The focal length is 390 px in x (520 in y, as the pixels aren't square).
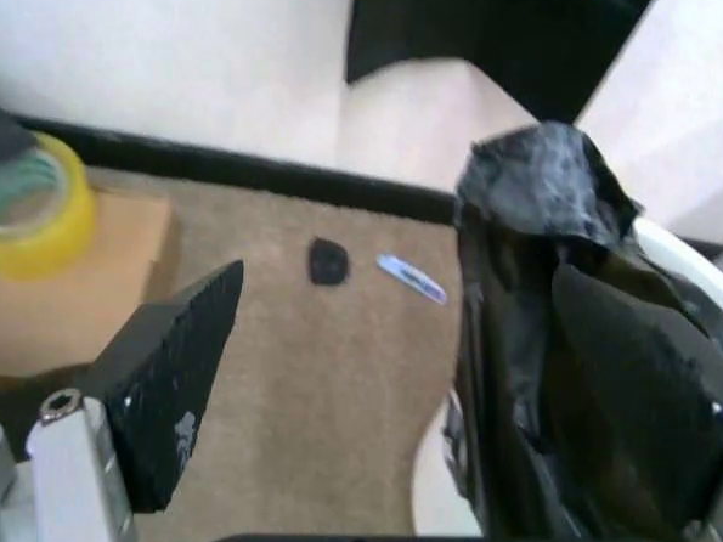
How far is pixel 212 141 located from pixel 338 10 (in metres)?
0.228

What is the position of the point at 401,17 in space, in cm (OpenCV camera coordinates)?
(4.2, -19.6, 40.8)

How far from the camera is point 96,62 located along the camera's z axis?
1.556 feet

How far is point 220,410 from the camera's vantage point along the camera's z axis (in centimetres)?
46.2

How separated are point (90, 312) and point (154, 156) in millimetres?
209

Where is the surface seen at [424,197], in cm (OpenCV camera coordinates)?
(10.0, -8.6, 62.1)

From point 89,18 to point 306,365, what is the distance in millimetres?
387

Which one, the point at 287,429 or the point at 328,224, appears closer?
the point at 287,429

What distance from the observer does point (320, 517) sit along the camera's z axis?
1.427ft

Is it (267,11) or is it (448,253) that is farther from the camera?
(448,253)

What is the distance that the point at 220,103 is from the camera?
0.514 meters

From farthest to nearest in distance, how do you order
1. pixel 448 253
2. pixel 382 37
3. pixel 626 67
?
pixel 448 253 > pixel 626 67 > pixel 382 37

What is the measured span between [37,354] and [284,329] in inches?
10.08

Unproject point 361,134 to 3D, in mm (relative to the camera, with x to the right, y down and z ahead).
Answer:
(1, -141, 548)

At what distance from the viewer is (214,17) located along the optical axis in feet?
1.455

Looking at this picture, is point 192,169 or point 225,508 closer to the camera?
point 225,508

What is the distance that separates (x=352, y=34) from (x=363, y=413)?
1.069ft

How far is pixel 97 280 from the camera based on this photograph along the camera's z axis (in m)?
0.435

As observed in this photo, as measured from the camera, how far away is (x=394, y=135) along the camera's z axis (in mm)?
551

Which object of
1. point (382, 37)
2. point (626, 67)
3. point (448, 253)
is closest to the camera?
point (382, 37)

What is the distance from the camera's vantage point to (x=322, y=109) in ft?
1.714

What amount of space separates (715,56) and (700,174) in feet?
0.575

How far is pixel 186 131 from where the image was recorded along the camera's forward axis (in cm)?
54.1
